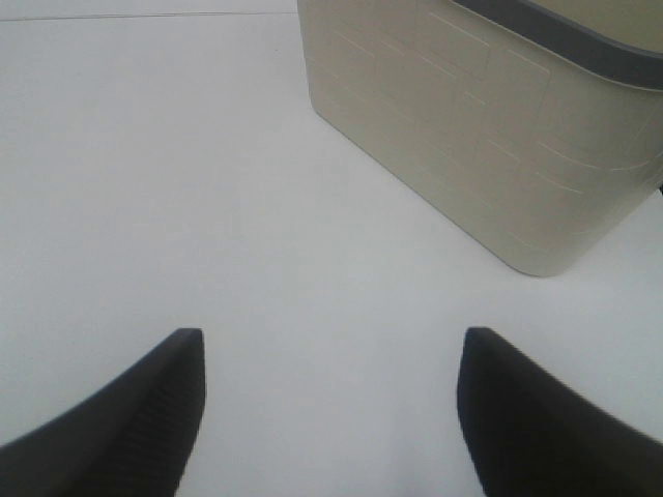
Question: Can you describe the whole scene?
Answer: A mostly bare white surface fills the view, seen from above. In the upper right is part of a beige container with rounded corners, thin lines on its side and a dark rim. Two blurry black gripper fingers reach in from the bottom left and bottom right, with nothing held between them.

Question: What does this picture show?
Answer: It shows a beige container with a dark rim on a plain white surface, with two dark gripper fingers at the bottom edge.

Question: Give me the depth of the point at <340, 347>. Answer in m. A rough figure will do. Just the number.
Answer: 0.38

